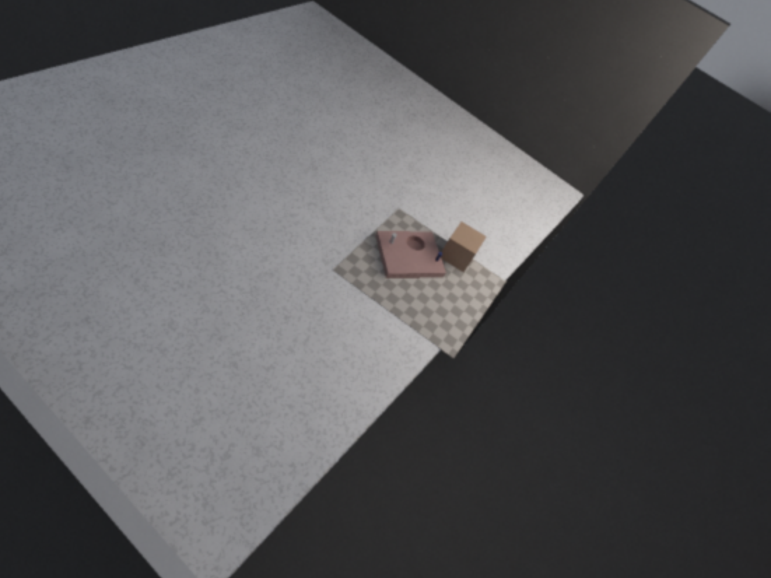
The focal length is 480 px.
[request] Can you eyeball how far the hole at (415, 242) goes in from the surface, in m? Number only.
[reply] 0.013
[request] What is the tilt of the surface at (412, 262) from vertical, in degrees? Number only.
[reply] 90
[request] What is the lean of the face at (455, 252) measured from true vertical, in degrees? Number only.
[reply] 1
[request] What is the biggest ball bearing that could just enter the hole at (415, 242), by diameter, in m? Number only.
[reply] 0.037
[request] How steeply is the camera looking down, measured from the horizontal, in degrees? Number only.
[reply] 51
